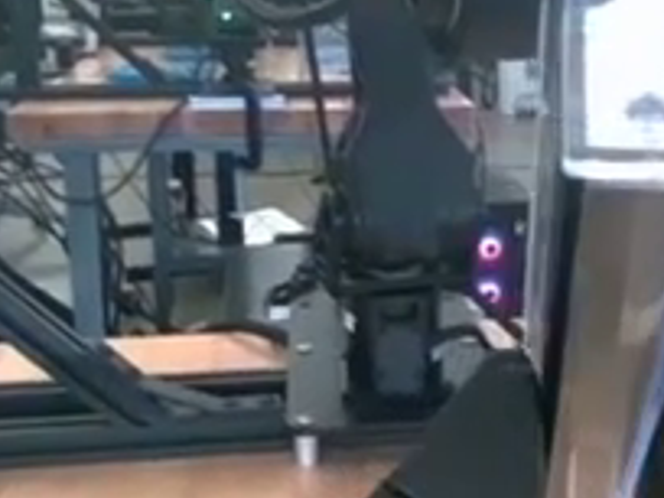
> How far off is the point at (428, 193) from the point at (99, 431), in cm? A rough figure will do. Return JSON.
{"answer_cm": 22}
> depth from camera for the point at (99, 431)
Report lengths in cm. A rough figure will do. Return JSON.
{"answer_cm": 60}
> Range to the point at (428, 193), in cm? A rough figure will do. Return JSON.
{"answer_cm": 56}
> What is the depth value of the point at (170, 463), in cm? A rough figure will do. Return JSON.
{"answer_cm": 59}
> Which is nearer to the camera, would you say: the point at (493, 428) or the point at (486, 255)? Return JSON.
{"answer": "point at (493, 428)"}
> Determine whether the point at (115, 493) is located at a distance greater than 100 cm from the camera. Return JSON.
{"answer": false}
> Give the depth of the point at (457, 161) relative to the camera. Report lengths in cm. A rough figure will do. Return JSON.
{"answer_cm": 56}
